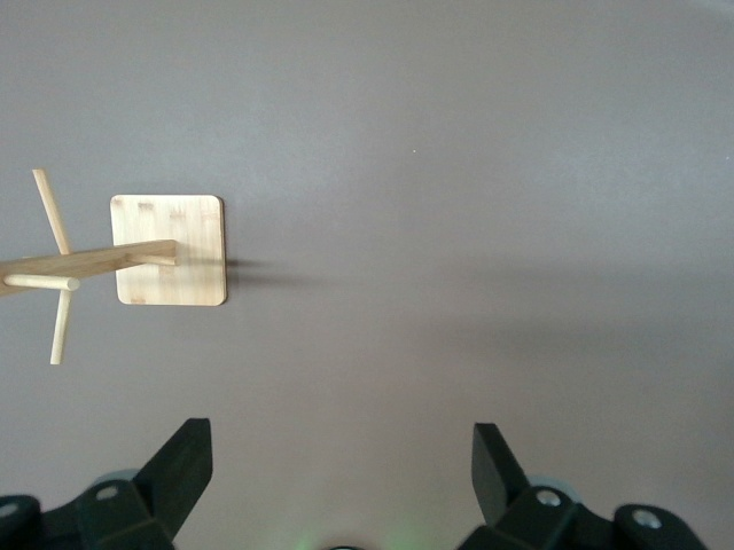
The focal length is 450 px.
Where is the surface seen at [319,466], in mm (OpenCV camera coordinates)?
(-81, 296, 700)

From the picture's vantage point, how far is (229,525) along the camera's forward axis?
721 millimetres

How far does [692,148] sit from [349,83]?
0.485 meters

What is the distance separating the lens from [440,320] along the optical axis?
2.162ft

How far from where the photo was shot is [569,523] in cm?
9.7

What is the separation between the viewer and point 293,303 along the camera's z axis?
2.167ft

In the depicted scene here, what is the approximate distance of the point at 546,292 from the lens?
64.9 centimetres

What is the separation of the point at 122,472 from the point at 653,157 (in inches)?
36.41

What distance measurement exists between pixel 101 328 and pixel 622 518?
2.434ft

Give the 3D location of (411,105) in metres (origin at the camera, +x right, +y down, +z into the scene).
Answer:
(0.056, -0.241, 0.614)

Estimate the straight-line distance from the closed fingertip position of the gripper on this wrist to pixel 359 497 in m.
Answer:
0.613

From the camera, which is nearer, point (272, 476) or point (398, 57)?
point (398, 57)

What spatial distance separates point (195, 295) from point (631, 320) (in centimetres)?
64.4

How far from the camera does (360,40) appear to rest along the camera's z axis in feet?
1.977

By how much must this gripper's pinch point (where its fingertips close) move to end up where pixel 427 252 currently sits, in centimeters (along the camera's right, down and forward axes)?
(9.2, -10.2, 48.0)

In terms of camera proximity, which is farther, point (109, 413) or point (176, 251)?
point (109, 413)

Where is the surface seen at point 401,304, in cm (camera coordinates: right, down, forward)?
(4.6, 3.6, 65.7)

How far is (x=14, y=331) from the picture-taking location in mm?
678

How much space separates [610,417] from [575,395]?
0.067m

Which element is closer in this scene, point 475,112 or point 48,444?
point 475,112

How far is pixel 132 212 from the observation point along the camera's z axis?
2.087ft

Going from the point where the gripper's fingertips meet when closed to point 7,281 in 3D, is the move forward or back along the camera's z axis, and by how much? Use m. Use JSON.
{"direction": "forward", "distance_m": 0.179}

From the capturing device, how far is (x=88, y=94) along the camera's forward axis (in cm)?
62.2

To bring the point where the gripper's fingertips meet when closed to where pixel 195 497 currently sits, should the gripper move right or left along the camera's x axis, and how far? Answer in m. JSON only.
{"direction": "left", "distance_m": 0.044}

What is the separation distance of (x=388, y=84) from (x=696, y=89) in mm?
421
